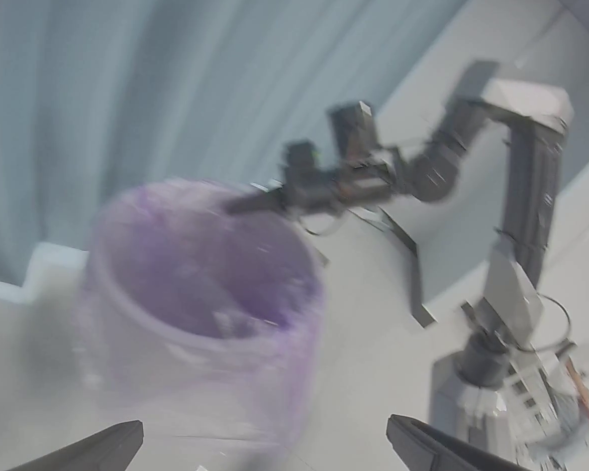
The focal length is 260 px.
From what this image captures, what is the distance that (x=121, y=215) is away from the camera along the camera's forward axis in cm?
22.1

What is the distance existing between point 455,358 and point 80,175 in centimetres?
77.4

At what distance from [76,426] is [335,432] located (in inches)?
25.60

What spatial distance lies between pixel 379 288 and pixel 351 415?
823 millimetres

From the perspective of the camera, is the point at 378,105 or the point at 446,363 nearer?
the point at 446,363

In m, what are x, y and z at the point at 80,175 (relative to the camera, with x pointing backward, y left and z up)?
(-0.407, 0.401, 0.137)

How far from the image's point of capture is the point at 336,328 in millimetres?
939

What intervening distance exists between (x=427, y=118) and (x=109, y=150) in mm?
2304

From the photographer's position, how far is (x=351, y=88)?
50.52 inches

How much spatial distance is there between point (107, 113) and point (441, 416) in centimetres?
73.7

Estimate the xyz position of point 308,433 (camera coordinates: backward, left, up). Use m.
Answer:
(-0.557, -0.052, -0.508)

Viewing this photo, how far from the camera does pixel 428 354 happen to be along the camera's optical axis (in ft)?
4.110

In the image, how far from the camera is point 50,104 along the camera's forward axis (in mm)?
299

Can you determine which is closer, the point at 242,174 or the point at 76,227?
the point at 76,227

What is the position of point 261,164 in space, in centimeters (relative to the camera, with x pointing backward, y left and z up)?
(-113.1, 13.9, 30.7)

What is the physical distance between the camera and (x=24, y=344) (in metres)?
0.314

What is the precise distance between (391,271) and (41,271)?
178.1cm

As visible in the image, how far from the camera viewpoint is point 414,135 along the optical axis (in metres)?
2.133

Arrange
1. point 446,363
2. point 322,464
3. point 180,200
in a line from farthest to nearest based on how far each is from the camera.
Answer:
1. point 322,464
2. point 446,363
3. point 180,200

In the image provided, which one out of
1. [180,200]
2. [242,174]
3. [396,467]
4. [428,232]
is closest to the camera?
[180,200]

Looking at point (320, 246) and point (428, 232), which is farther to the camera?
point (428, 232)

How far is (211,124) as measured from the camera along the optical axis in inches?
27.22

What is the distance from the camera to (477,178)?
2.029 metres
